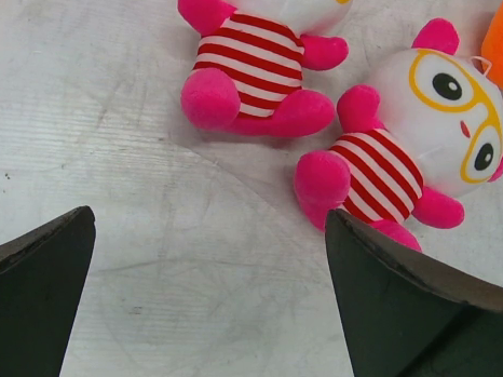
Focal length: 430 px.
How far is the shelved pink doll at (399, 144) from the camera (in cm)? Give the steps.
True span ~ 12.8 cm
Endpoints: (352, 88), (462, 221)
Span in the image = sqrt((462 - 352)**2 + (221 - 88)**2) = 173 px
Distance = focal length * true span / span in the image = 430 * 12.8 / 173 = 31.8 cm
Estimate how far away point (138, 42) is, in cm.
33.1
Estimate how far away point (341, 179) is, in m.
0.29
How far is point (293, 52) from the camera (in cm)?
29.1
